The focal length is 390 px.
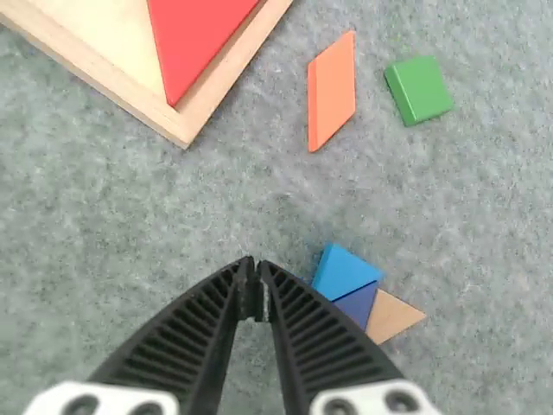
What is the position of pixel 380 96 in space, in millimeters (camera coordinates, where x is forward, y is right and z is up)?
(227, 56, 65)

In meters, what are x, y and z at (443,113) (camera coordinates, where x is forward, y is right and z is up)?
(0.240, 0.097, 0.058)

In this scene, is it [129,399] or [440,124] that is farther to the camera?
[440,124]

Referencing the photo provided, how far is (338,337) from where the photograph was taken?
3.65 inches

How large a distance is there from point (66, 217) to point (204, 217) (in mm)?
53

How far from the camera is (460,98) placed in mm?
256

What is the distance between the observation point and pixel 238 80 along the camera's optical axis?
0.190 meters

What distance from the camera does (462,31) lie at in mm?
269

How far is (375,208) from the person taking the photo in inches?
8.32

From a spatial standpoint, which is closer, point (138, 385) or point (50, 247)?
point (138, 385)

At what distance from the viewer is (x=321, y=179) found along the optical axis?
0.201 metres

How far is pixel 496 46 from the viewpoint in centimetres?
28.2

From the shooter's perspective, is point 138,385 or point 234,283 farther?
point 234,283

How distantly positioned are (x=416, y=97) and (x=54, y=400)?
0.220m

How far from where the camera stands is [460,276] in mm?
228

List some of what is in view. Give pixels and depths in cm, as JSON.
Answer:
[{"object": "blue triangle", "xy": [345, 271], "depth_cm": 18.9}]

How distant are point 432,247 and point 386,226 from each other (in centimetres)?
3.3

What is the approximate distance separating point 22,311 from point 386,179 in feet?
0.584
